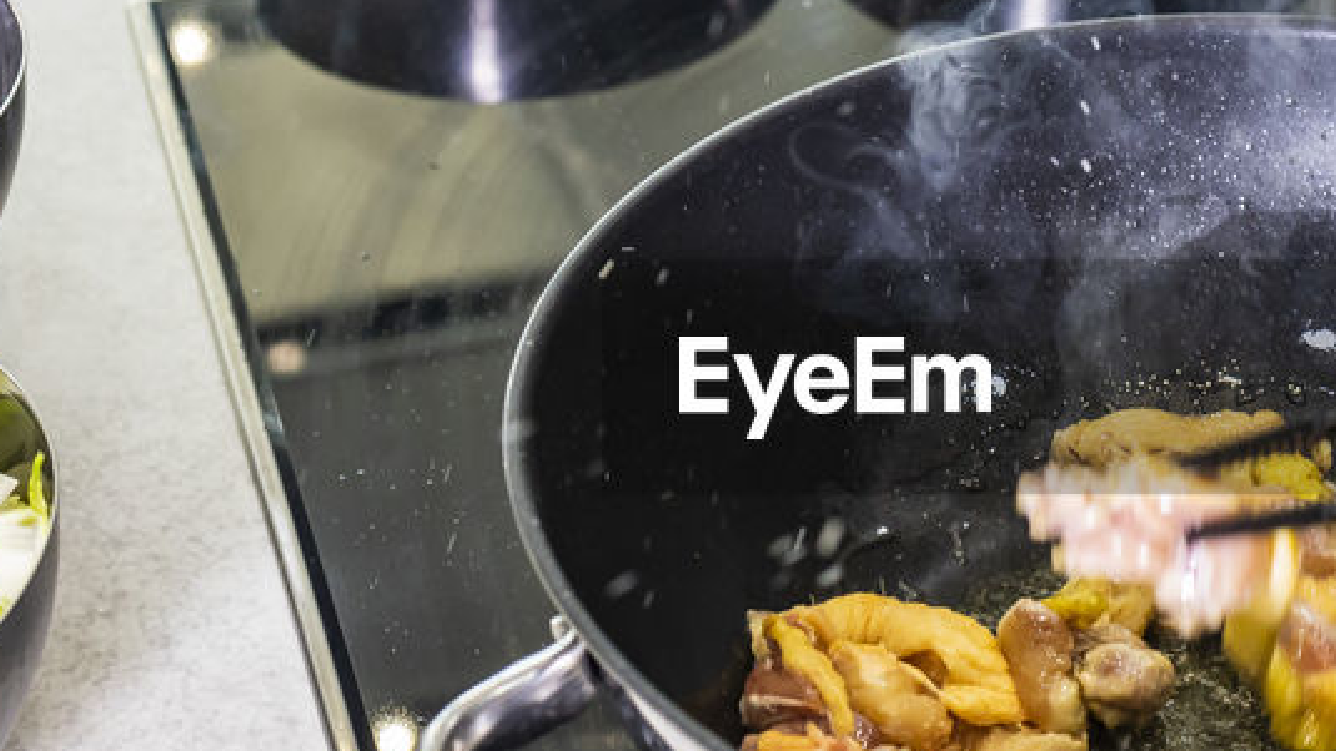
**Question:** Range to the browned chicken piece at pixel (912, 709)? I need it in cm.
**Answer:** roughly 62.0 centimetres

